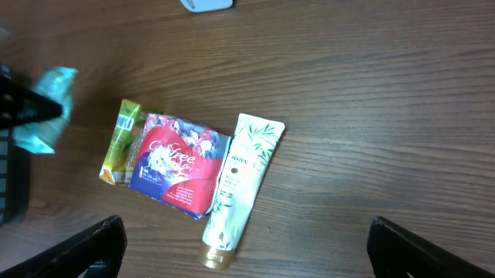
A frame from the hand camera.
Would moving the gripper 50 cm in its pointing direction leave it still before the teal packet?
Nope.
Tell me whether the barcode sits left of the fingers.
Yep.
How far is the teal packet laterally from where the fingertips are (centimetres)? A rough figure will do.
Left 29 cm.
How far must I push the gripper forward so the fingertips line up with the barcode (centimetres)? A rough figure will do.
29 cm.
